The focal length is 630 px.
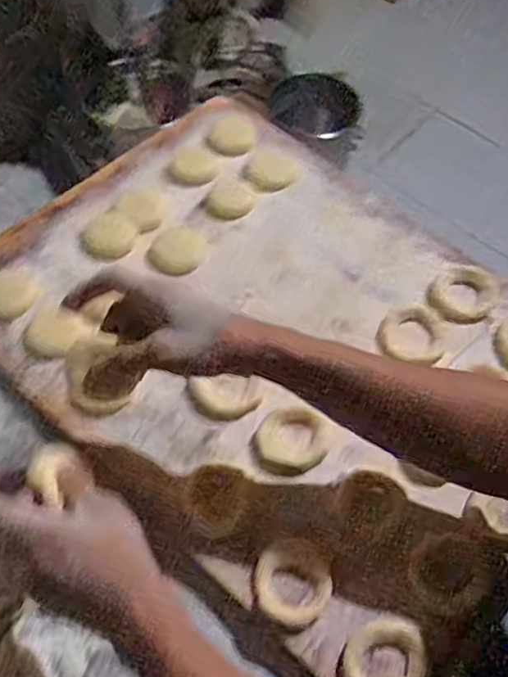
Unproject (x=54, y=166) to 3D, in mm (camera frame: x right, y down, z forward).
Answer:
(-551, -475, 1823)

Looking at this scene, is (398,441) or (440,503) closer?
(398,441)

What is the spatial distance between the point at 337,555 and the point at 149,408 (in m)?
0.213

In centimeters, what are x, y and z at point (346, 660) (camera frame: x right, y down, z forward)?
(7.3, 25.2, 47.7)

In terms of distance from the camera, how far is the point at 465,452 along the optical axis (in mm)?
448

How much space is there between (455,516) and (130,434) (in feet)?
0.981

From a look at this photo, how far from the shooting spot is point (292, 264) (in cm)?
68.3

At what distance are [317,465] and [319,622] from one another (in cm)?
13.1

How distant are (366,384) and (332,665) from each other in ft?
0.732

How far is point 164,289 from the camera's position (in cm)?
67.5

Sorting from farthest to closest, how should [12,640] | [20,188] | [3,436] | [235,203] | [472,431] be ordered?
1. [20,188]
2. [235,203]
3. [3,436]
4. [12,640]
5. [472,431]

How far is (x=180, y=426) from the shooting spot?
580 millimetres

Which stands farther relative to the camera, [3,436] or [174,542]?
[3,436]

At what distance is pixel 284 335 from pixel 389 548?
0.212 meters

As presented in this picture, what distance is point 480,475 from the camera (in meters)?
0.450

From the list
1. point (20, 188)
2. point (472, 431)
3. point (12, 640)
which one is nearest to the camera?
point (472, 431)

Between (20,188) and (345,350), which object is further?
(20,188)

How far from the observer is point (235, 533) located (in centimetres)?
52.7

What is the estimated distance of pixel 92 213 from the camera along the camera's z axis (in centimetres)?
70.6

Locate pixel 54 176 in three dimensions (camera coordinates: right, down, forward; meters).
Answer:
(-0.557, -0.452, 1.841)

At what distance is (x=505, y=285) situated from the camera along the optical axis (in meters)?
0.663

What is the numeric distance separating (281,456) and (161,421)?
0.116 metres

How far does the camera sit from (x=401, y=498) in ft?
1.772
